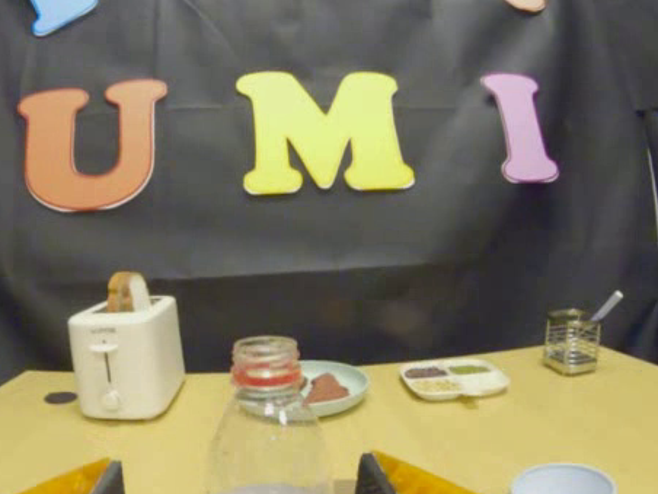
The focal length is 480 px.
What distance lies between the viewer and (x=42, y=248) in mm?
782

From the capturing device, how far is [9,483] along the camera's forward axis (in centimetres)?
32.5

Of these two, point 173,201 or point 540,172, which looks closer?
point 173,201

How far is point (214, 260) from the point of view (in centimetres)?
84.6

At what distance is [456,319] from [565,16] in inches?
40.43

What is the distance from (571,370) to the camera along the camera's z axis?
2.294ft

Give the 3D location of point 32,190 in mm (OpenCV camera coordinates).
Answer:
(-562, -139, 789)

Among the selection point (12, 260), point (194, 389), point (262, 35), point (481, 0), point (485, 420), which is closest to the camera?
point (485, 420)

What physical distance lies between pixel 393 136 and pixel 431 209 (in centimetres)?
18.4

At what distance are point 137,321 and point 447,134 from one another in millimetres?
758

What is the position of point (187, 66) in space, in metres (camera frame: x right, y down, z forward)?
(-0.270, -0.429, 0.880)

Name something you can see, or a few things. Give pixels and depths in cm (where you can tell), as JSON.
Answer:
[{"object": "plate", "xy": [334, 386], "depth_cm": 63.7}, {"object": "glass jar", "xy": [572, 340]}, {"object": "white toaster", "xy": [125, 354], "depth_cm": 53.4}, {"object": "small divided tray", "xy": [452, 378], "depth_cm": 68.6}]

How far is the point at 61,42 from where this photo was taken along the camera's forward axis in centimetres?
83.1

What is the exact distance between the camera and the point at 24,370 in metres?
0.787

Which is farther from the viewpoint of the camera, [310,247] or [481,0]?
[481,0]

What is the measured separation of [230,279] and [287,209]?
0.600 ft

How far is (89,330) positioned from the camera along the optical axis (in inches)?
20.64

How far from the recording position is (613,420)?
0.495 m
